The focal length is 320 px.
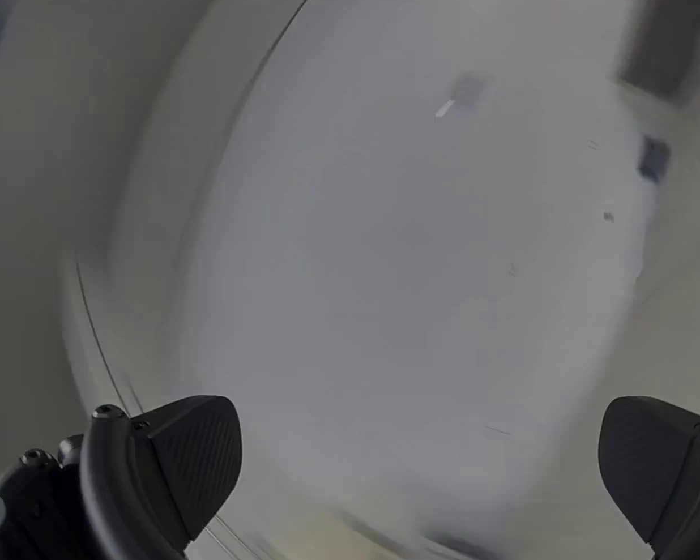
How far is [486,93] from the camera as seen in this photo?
3.883ft

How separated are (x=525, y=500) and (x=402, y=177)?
1571 millimetres

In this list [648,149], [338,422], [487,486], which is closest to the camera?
[648,149]

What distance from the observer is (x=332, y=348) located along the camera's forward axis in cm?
159.4

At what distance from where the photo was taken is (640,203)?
2.736 ft

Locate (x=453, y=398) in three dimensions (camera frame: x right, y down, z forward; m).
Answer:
(0.414, 0.510, 1.253)

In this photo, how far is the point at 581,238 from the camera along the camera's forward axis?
3.209 ft

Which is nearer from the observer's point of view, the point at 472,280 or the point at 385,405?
the point at 472,280

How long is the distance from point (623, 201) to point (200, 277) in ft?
8.529

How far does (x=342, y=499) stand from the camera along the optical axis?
158.6 cm

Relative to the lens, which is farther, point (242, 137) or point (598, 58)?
point (242, 137)

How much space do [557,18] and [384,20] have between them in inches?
39.92

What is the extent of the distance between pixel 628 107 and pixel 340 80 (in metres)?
1.522

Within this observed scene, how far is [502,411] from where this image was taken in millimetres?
1138

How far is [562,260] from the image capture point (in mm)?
1020

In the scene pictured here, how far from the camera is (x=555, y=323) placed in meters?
1.031

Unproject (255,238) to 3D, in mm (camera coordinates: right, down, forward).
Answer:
(-585, -244, 1939)

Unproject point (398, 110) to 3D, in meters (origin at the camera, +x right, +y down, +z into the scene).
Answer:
(0.215, -0.833, 1.427)

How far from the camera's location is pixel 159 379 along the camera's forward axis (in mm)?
2482

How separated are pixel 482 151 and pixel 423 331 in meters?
0.812

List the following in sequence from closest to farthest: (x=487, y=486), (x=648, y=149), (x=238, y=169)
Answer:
(x=648, y=149) < (x=487, y=486) < (x=238, y=169)

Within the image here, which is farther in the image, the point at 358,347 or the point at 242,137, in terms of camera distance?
the point at 242,137

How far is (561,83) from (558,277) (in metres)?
0.856
